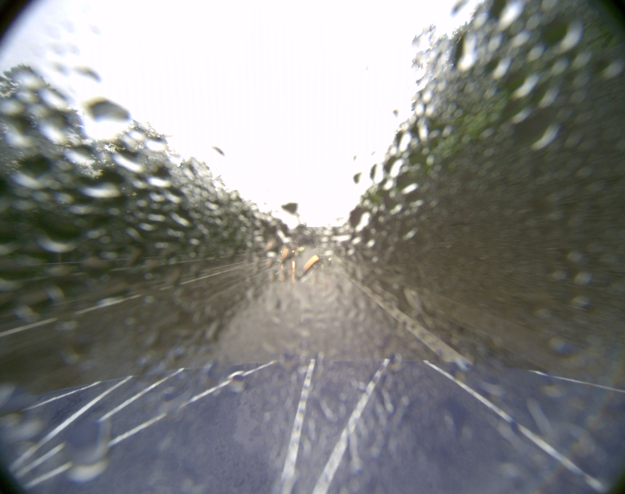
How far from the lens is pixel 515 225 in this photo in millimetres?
4115

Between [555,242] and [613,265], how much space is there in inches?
28.4

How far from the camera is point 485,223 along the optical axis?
4.81 metres

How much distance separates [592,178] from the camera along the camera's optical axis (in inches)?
119

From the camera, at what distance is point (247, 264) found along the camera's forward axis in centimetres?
2150

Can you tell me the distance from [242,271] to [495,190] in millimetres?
14672

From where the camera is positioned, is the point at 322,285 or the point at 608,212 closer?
the point at 608,212

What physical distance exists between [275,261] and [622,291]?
962 inches

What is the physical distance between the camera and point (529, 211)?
385cm

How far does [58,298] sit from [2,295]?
1.22 meters

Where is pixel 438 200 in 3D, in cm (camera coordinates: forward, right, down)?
(710, 403, -157)

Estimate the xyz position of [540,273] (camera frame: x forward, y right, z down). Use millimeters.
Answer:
(3378, 3485, 368)

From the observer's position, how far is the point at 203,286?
32.6 ft

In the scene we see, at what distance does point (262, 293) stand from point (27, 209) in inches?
811

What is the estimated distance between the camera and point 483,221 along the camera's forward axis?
486 centimetres

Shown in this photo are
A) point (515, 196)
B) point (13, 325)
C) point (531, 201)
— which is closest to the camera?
point (531, 201)

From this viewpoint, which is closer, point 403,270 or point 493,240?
point 493,240

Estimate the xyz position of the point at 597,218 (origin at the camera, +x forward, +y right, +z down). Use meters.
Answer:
(2.86, 3.70, -0.40)

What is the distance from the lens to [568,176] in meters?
3.37

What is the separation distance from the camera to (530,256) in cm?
361

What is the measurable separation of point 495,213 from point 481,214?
395mm

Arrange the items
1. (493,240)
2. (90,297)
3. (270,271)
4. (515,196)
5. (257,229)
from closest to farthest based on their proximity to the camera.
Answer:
1. (515,196)
2. (493,240)
3. (90,297)
4. (270,271)
5. (257,229)
